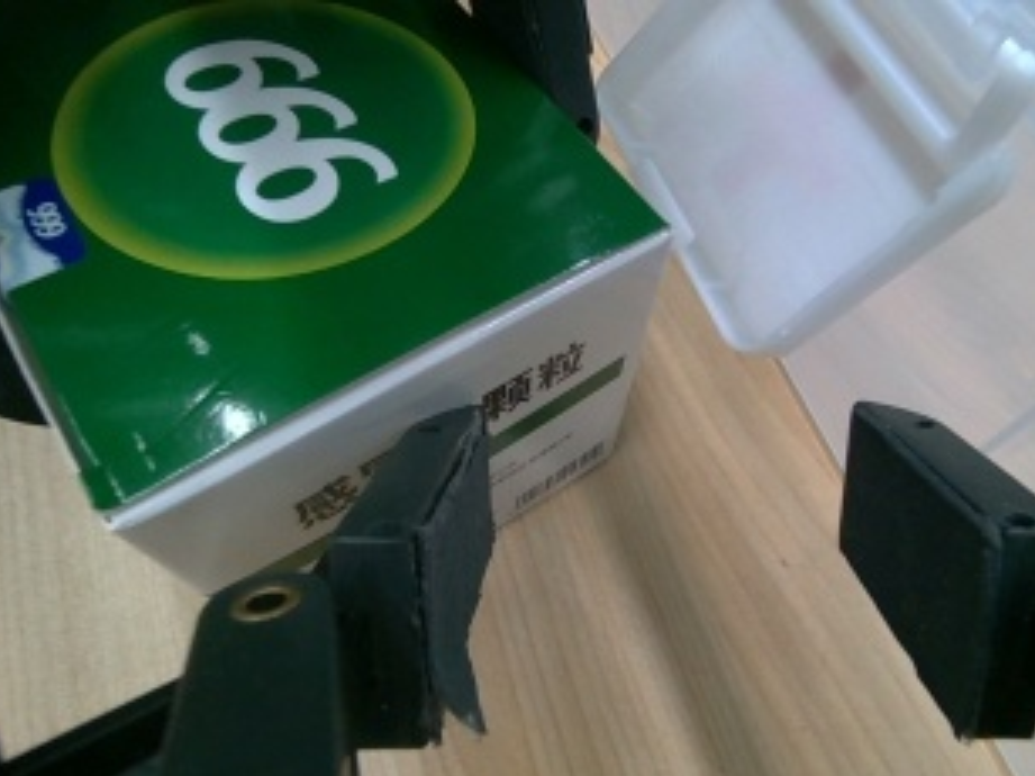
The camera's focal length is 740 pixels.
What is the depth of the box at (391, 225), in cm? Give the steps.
Physical span ≈ 7.1 cm
Edges: (3, 315), (614, 174)
Apparent span = sqrt((614 - 3)^2 + (315 - 174)^2) = 627 px
Distance = focal length * physical span / apparent span = 740 * 7.1 / 627 = 8.4 cm
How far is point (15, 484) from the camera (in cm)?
14.6
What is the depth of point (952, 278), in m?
0.204
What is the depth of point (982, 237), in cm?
21.3
